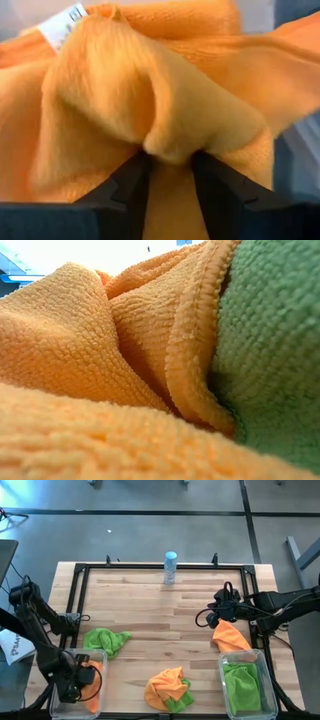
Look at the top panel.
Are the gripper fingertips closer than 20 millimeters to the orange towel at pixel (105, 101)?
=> no
